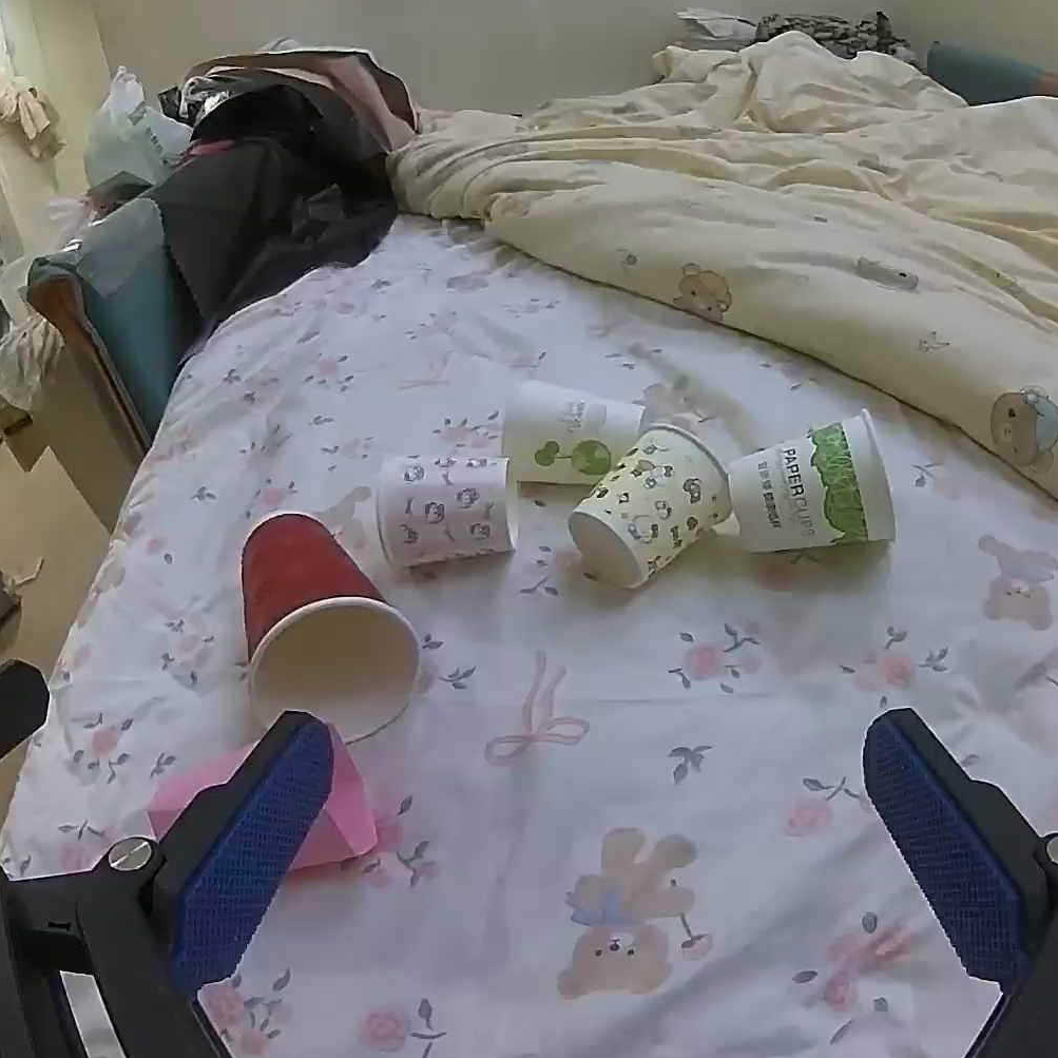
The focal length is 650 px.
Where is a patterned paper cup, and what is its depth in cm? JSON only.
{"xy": [661, 499], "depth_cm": 33.0}
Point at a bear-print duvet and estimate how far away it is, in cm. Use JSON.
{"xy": [632, 946], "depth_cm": 21.5}
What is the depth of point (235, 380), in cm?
55.3
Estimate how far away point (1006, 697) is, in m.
0.262
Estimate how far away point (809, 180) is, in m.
0.669
